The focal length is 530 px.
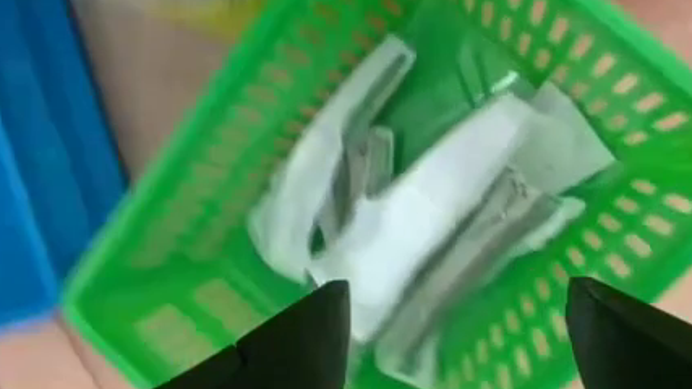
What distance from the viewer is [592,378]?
0.09m

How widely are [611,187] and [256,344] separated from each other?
132 mm

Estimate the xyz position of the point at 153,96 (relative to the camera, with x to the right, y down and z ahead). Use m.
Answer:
(-0.074, -0.038, 0.215)

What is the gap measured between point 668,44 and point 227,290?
6.93 inches

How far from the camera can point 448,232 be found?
0.541ft

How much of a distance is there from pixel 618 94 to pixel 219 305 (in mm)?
149

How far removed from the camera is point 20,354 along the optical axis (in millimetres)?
260

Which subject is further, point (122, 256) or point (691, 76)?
point (122, 256)

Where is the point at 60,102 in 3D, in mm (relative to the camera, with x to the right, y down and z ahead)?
(-97, -31, 192)

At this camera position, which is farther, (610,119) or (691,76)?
(610,119)

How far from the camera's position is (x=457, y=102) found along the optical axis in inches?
6.89

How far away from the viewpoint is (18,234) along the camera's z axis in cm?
23.4

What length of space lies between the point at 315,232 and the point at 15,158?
3.60 inches

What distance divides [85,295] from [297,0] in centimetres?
10.7

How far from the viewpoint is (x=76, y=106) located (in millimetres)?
200

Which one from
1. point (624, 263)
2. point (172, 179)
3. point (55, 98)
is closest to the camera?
point (624, 263)

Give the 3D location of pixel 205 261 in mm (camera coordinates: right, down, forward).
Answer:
(-52, 26, 204)

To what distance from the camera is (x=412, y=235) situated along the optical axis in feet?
0.54

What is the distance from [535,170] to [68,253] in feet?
0.49

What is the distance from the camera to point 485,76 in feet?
0.56

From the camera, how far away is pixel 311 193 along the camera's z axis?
0.18 metres

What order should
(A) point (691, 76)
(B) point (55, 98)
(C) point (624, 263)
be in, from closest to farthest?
(A) point (691, 76)
(C) point (624, 263)
(B) point (55, 98)

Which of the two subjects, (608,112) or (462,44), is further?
(462,44)
